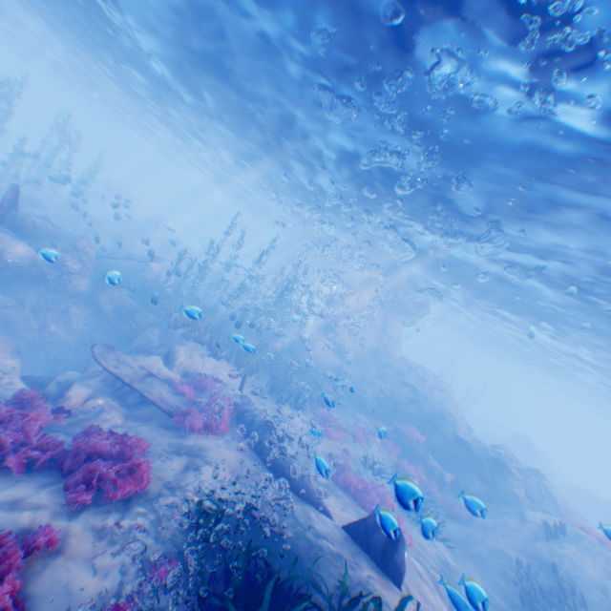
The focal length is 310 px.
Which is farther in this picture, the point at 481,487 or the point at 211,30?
the point at 481,487

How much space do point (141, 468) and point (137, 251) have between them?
77.5 ft

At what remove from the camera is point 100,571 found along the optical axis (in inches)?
161

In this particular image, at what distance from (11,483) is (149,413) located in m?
5.81

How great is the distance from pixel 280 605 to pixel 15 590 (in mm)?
3183

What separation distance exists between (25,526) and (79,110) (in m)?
76.5

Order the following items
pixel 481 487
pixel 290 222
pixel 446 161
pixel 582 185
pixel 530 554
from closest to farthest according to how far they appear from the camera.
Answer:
pixel 582 185 → pixel 446 161 → pixel 530 554 → pixel 481 487 → pixel 290 222

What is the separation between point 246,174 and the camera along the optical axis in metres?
30.1

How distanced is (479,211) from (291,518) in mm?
13151

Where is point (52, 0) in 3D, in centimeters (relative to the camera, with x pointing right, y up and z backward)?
(-1452, 1747, -1750)

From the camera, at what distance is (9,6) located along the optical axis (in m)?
22.9

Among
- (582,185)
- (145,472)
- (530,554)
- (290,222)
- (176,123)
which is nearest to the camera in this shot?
(145,472)

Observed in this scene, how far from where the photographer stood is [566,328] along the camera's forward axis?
2016 centimetres

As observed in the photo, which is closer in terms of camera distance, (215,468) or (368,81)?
(215,468)

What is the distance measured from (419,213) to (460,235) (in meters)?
2.42

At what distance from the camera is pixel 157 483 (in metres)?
6.28

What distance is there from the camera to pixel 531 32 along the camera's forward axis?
6.00 metres

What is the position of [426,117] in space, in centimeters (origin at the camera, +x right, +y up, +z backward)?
(382, 593, -966)

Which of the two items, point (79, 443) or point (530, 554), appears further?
point (530, 554)

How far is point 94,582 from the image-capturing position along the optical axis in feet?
12.9

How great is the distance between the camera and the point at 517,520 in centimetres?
1452

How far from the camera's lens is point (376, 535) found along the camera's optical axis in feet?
21.9

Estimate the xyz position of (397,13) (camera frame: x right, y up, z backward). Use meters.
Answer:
(2.15, 6.80, -7.12)
